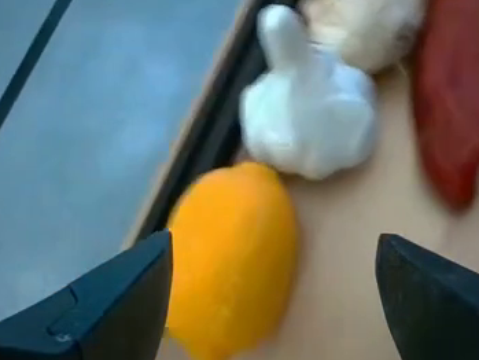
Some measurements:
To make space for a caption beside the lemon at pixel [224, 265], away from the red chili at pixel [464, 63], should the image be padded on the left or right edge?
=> Left
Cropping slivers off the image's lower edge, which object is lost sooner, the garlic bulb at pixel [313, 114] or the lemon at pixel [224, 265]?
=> The lemon
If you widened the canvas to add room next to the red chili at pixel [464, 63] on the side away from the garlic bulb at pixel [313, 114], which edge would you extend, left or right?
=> Right
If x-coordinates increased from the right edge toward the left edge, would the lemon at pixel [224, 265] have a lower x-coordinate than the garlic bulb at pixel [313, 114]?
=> No
